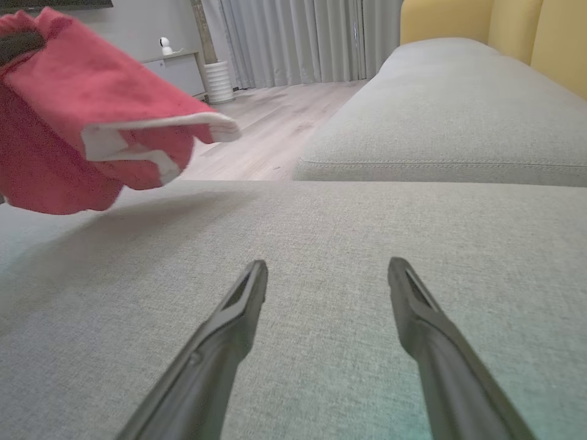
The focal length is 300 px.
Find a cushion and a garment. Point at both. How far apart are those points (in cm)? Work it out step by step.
Cushion: pixel (481, 244), depth ≈ 19.8 cm
Garment: pixel (54, 122), depth ≈ 20.1 cm
Difference across the image ≈ 30.2 cm
Depth difference = 20.1 - 19.8 = 0.3 cm
Straight-line distance = √(difference across the image² + depth difference²) = √(30.2² + 0.3²) = 30.2 cm
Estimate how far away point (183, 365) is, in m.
0.068
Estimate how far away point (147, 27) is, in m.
2.452
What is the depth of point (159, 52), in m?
2.589
